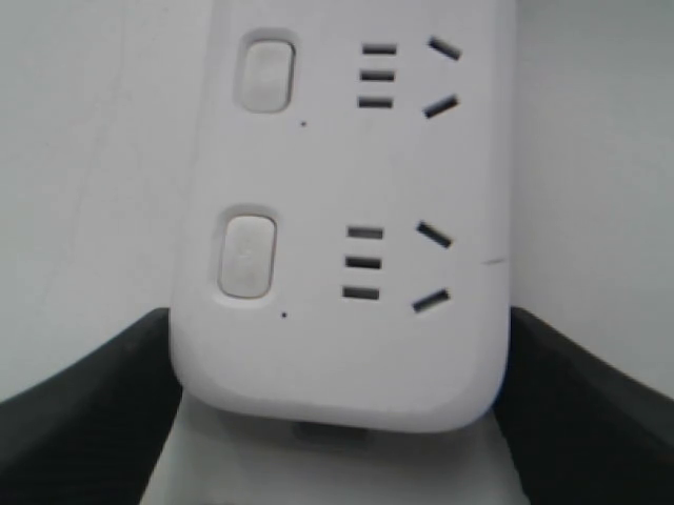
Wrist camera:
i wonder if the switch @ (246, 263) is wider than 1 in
no
